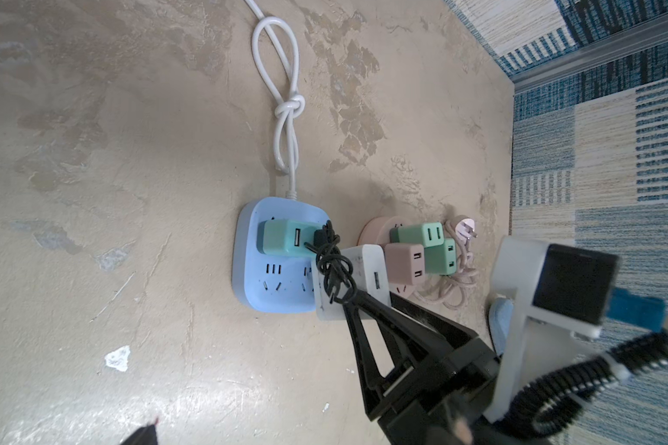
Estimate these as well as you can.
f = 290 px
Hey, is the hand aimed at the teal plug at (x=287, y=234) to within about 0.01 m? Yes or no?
No.
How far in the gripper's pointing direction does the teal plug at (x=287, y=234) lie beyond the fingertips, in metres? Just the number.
0.161
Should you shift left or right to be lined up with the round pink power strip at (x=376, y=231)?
right
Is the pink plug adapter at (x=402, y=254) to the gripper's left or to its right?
right
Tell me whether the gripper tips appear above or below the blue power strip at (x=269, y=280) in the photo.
Below.
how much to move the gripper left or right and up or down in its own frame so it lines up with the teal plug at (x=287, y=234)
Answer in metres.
left: 0.006, down: 0.021
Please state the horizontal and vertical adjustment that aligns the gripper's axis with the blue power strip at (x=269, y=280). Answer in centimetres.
left: 2.3, down: 6.7
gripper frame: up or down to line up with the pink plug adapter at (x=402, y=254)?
down
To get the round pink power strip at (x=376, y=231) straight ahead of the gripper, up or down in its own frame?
down
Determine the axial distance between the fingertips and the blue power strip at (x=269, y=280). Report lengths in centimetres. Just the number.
16.5
